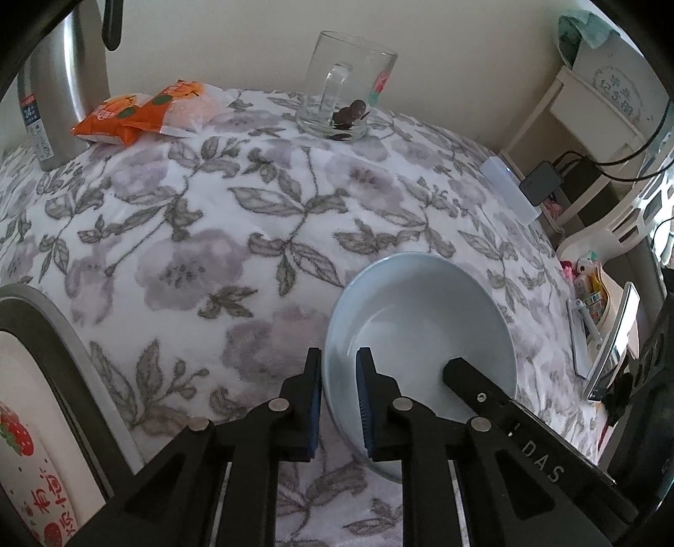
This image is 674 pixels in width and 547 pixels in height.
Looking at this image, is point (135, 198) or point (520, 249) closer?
point (135, 198)

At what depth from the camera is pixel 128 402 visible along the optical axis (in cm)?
10.0

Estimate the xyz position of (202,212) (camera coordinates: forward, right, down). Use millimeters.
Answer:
(164, -97, -56)

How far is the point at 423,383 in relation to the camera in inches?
5.68

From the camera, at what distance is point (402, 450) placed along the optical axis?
65 mm

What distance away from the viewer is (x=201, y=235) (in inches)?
6.17

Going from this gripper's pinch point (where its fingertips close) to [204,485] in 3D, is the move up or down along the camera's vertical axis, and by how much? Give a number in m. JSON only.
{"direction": "down", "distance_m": 0.017}

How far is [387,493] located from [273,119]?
35.0 cm

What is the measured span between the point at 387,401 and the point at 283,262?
0.11 metres

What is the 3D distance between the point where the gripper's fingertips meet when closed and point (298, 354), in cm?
2.5

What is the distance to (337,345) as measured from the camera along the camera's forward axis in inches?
4.44

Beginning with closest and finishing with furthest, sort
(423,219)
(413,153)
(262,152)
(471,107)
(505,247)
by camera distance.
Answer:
(262,152)
(423,219)
(505,247)
(413,153)
(471,107)

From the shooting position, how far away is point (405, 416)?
71 millimetres

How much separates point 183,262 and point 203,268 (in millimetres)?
15

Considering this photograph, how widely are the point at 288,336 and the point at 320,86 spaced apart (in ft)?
0.73

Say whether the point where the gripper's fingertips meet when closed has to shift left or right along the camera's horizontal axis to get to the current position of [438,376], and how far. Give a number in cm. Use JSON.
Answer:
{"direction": "right", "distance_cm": 6.4}

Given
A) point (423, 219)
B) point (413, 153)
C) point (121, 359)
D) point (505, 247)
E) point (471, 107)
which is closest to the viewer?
point (121, 359)

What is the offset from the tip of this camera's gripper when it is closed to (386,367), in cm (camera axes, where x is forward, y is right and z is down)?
(1.1, 2.9, 0.9)

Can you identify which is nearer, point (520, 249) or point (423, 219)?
point (423, 219)

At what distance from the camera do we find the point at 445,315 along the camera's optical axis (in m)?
0.15

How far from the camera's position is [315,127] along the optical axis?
0.759ft

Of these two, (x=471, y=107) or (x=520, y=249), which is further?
(x=471, y=107)

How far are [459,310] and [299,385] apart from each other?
105mm

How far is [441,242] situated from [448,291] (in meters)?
0.09

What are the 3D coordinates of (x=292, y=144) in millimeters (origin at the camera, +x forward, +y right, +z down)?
(215, -42, -138)

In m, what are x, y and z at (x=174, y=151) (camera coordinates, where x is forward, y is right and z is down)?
(0.179, -0.149, -0.127)

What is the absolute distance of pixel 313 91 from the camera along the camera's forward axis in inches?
7.85
